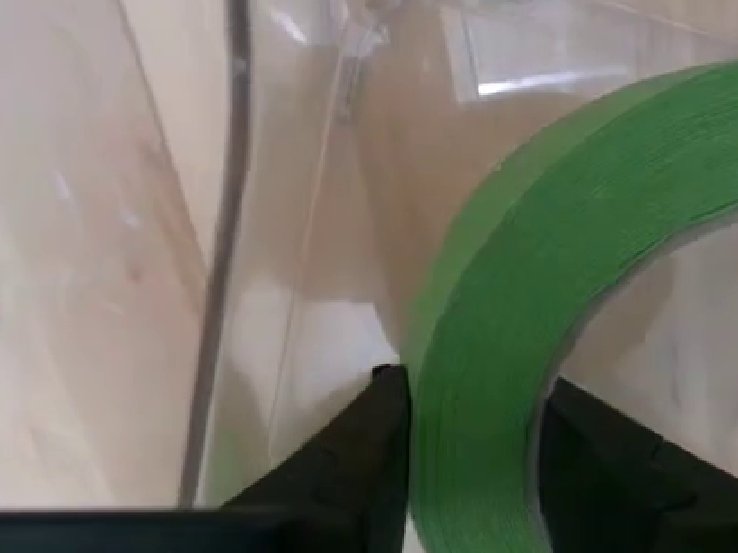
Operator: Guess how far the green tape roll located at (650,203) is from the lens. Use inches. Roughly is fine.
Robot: about 3 inches
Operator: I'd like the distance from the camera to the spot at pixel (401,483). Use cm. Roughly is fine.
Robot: about 9 centimeters
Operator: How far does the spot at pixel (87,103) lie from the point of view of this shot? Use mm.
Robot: about 147 millimeters
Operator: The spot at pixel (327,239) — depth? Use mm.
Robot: about 159 millimeters
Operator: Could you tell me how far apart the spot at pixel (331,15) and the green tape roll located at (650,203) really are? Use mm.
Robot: about 97 millimeters
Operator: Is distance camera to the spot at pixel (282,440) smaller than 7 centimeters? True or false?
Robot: false
